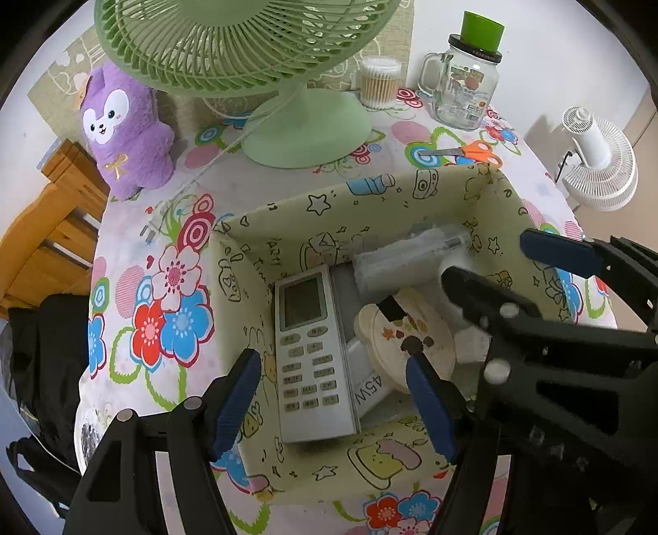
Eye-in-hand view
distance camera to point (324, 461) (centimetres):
11.5
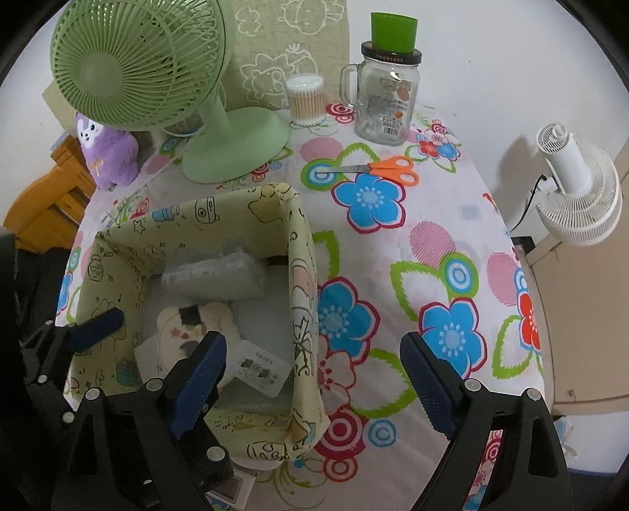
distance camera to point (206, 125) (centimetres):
26.8
